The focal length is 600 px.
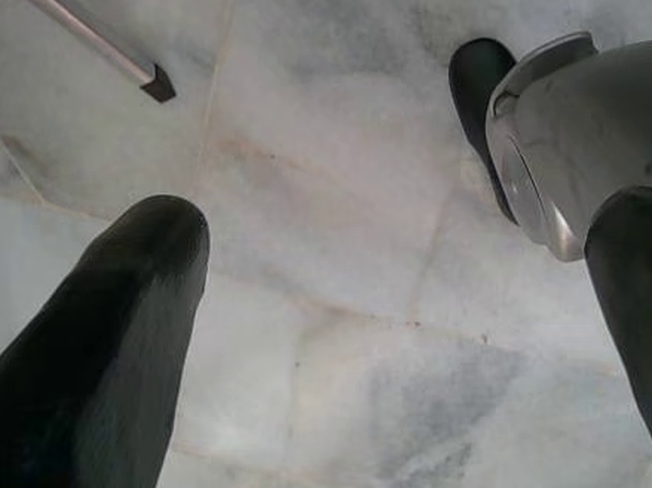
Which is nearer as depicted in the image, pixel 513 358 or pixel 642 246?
pixel 642 246

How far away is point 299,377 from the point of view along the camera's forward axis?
2.293 ft

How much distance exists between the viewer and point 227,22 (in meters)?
0.581

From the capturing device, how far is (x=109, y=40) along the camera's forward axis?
1.767 ft

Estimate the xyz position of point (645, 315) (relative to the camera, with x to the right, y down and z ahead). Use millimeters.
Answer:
(46, 10, 85)

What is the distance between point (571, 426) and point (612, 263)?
640 millimetres

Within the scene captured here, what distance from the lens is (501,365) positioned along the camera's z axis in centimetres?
64.9

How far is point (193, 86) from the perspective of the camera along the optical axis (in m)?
0.608

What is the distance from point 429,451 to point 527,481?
118mm

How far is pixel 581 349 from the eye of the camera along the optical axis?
0.627 meters

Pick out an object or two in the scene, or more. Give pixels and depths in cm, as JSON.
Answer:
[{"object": "marble floor", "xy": [326, 291], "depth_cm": 65.9}]

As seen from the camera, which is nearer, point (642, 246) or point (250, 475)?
point (642, 246)

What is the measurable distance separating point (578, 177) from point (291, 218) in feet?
1.595

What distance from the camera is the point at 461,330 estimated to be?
2.116 ft

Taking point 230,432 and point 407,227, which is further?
point 230,432

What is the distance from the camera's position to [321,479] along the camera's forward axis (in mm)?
741

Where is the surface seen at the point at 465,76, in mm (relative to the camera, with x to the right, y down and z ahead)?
(132, -157, 544)
